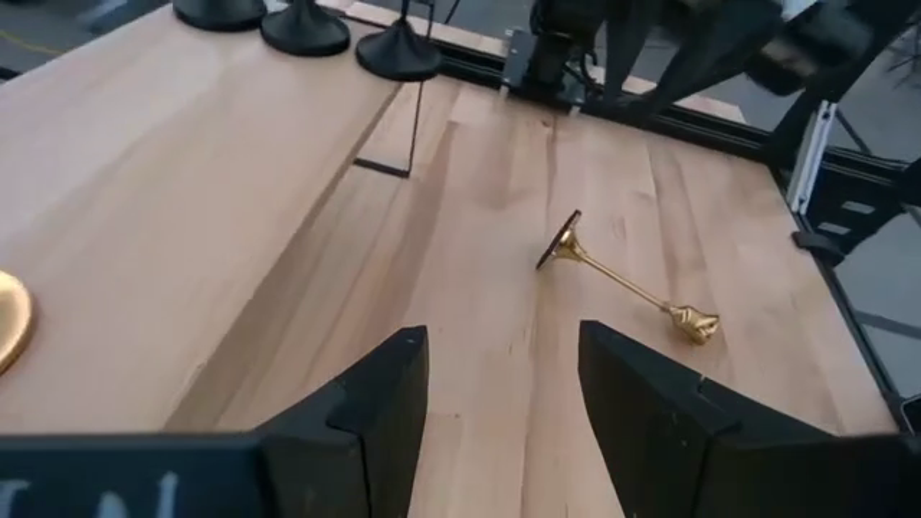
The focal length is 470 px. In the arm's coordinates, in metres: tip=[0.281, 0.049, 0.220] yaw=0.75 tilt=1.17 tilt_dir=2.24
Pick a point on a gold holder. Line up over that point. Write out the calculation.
Gold holder: pixel (698, 324)
Spot straight below the gripper: below the picture
Offset right in the picture ≈ 0.237 m
Offset up in the picture ≈ 0.197 m
Picture right, in the arm's axes = (cos(yaw), sin(yaw)) = (cos(0.75), sin(0.75)) = (0.732, 0.682)
Picture up, in the arm's axes = (-sin(yaw), cos(yaw)) = (-0.682, 0.732)
Move = offset right × picture right + offset up × picture up = 0.237 × (0.732, 0.682) + 0.197 × (-0.682, 0.732) = (0.039, 0.306) m
New position = tip + move = (0.281, 0.049) + (0.039, 0.306) = (0.320, 0.355) m
Distance to move = √(0.039² + 0.306²) = 0.308 m
Already lined up (within 0.02 m)? 0.308 ≥ 0.02, so no
